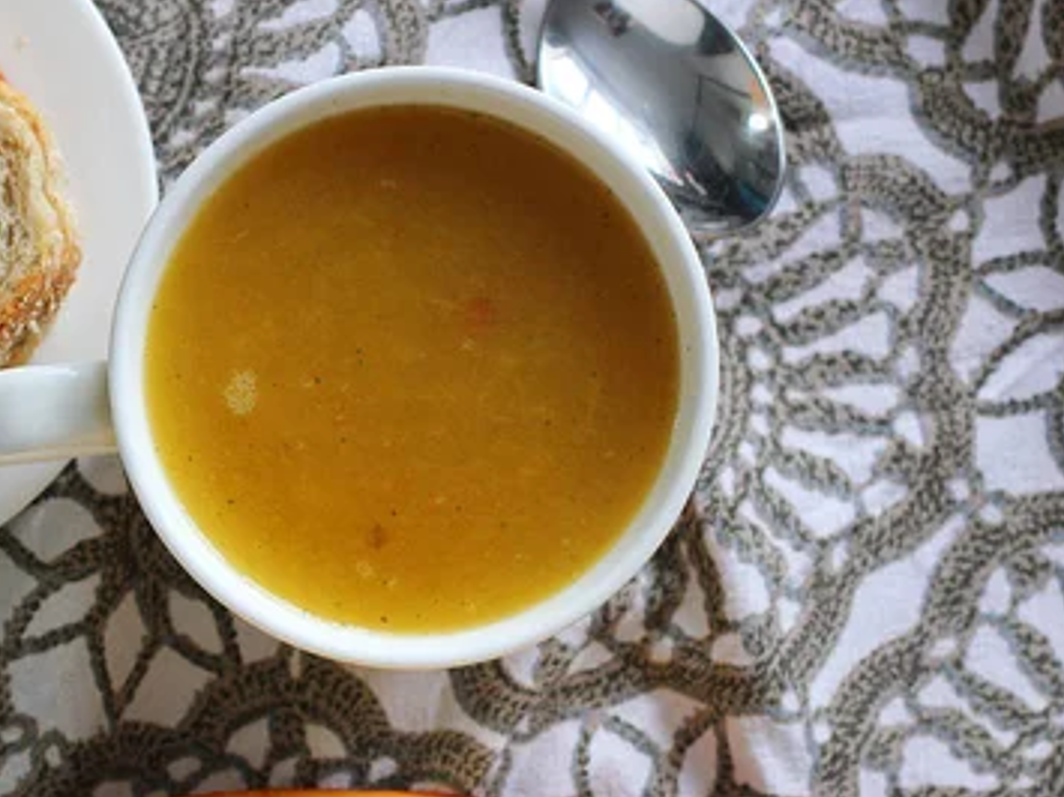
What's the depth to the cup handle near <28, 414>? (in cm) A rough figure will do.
53
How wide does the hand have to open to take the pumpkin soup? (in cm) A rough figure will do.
10
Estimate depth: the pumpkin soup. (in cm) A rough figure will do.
54
